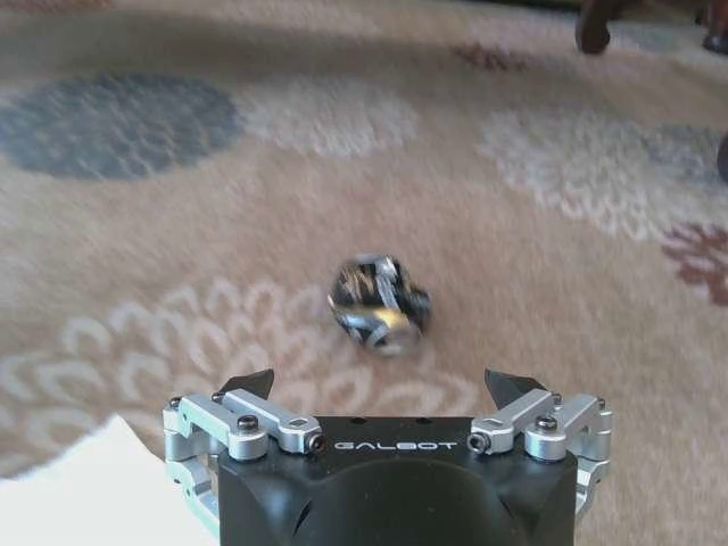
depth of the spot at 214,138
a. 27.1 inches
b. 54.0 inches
a
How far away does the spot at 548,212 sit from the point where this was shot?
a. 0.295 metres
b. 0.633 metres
b
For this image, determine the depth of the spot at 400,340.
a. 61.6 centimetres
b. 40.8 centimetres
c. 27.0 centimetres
b
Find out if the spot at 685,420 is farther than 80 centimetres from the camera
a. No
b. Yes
a
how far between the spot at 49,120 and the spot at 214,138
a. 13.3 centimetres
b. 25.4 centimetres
b
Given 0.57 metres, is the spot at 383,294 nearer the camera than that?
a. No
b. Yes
b
